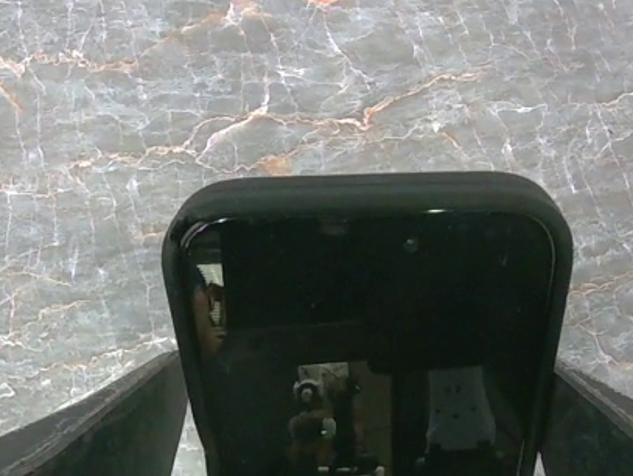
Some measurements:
**Question:** depth of the spot at pixel (x=506, y=14)
I need it in cm. Roughly is fine. Don't use digits.
**Answer:** thirty centimetres

**Question:** Compute the depth of the spot at pixel (x=422, y=336) in camera coordinates. I need it in cm. Roughly is fine. Don't use digits.
**Answer:** eleven centimetres

**Question:** The spot at pixel (x=461, y=458) from the spot at pixel (x=506, y=14), distance, in cm? Roughly is fine. Don't use digits.
**Answer:** twenty-four centimetres

**Question:** farther from camera: the spot at pixel (x=210, y=44) than the spot at pixel (x=461, y=458)? Answer yes or no.
**Answer:** yes

**Question:** Looking at this photo, what's the depth of the spot at pixel (x=568, y=164), in cm? Roughly is fine. Don't use digits.
**Answer:** twenty-eight centimetres

**Question:** How far is the spot at pixel (x=277, y=58) from me, looking through this camera, in cm? Roughly is fine. Don't use digits.
**Answer:** thirty centimetres

